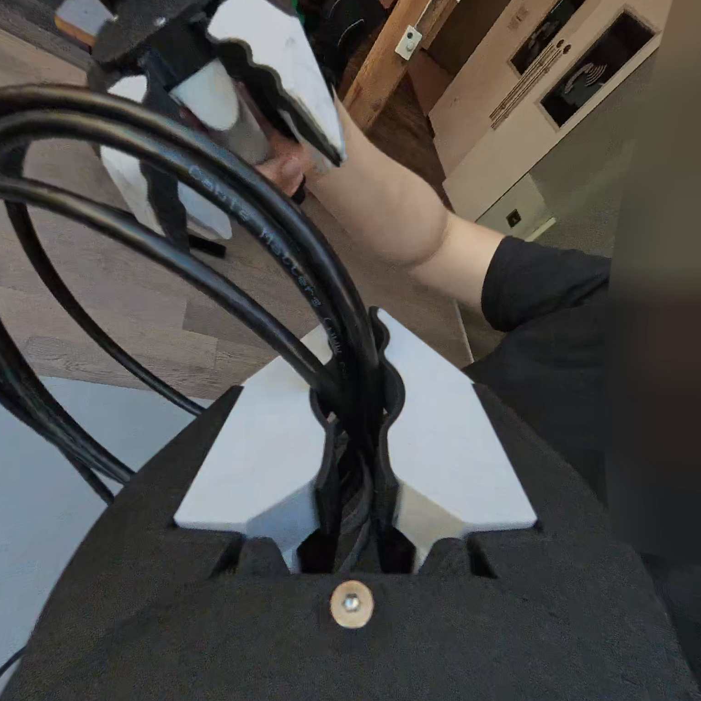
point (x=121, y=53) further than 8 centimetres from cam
yes
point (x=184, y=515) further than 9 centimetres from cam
no
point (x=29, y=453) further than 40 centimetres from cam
yes
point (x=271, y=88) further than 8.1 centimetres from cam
yes
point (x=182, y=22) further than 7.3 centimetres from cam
yes
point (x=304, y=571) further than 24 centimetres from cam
no
